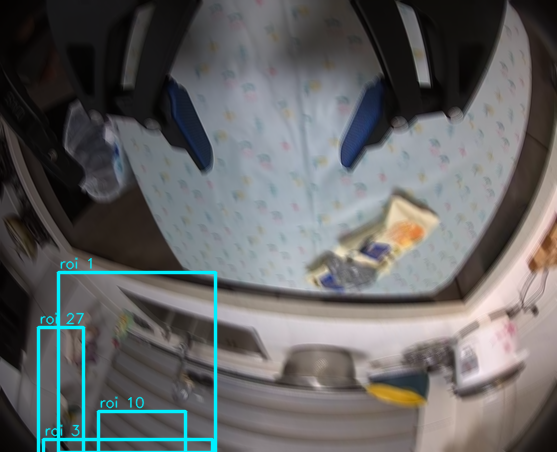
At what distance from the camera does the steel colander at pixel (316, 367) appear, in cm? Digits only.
49.7
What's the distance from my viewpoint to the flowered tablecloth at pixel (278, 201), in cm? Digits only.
32.0
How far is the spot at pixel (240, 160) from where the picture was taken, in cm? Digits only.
28.4
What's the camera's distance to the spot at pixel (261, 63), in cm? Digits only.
19.1
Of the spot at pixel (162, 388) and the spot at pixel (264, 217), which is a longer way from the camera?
spot at pixel (162, 388)
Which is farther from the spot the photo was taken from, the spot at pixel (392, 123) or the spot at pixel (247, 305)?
spot at pixel (247, 305)
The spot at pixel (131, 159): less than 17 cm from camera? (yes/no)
No.
